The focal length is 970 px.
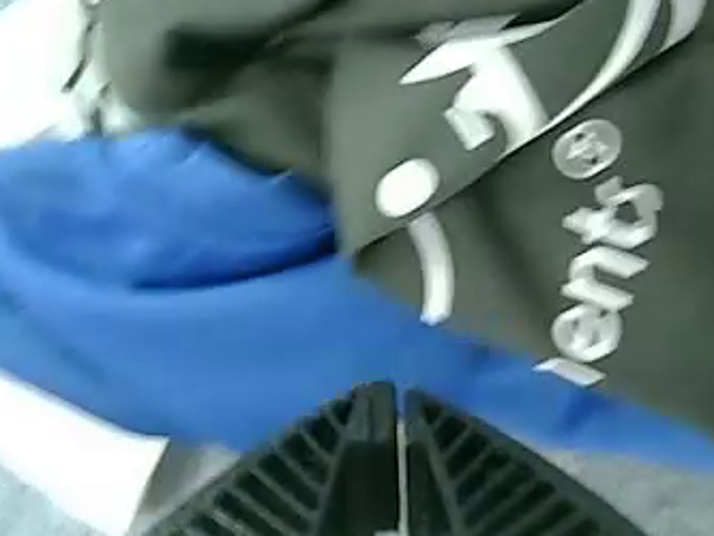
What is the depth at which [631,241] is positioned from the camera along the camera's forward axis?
21.8cm

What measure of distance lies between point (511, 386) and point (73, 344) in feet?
0.367

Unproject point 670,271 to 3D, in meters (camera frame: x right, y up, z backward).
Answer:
(0.072, -0.001, -0.217)

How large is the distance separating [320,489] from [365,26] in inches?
5.05

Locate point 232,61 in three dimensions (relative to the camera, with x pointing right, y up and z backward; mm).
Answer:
(-28, 47, -222)

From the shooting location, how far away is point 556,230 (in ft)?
0.718

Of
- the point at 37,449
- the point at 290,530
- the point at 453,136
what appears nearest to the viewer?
the point at 290,530

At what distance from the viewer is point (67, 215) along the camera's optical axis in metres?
0.228

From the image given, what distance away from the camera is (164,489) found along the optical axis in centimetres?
31.6

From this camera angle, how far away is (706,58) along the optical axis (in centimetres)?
21.5

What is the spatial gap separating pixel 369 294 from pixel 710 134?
0.286 ft

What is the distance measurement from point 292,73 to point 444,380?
0.081 metres

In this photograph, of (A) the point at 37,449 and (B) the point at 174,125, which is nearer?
(B) the point at 174,125

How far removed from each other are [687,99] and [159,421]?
0.480ft

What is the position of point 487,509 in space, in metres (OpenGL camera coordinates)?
(0.015, -0.027, -0.107)

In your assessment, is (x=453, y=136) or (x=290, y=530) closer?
(x=290, y=530)

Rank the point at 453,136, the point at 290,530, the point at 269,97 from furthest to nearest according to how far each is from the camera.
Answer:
the point at 269,97
the point at 453,136
the point at 290,530

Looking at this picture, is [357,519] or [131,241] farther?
[131,241]

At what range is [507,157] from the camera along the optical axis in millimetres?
221

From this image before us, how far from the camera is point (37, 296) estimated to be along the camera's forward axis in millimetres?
232

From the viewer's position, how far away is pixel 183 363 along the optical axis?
22.5 cm

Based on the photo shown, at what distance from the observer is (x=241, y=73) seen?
0.730ft

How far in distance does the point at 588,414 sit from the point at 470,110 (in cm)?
10.5
